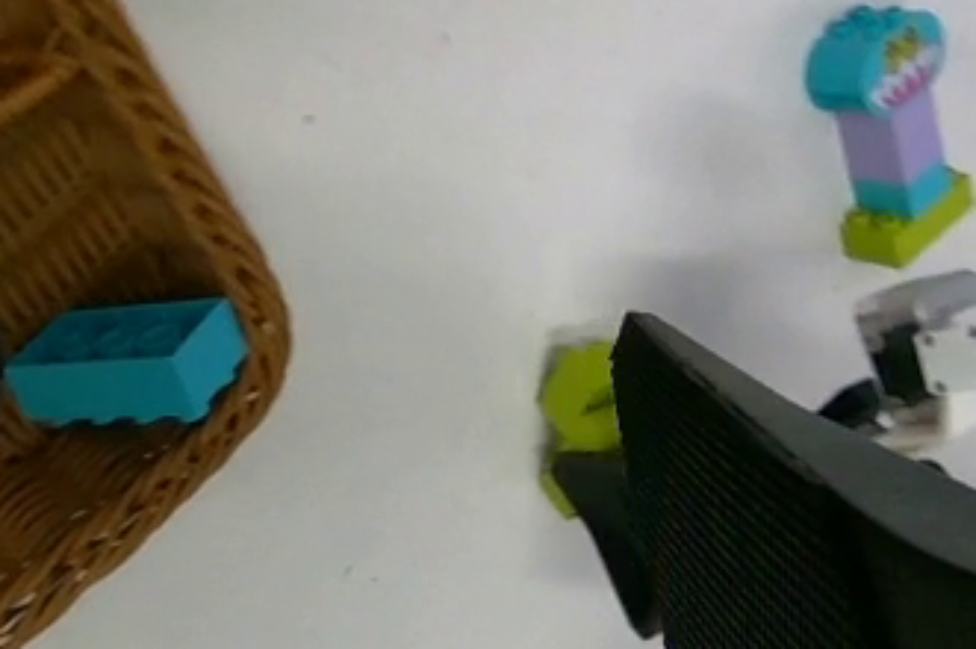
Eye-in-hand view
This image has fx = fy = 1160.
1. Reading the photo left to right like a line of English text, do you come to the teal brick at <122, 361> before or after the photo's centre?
Before.
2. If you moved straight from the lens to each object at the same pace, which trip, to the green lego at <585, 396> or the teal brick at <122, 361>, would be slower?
The green lego.
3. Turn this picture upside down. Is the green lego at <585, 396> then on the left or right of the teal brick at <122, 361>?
Left.
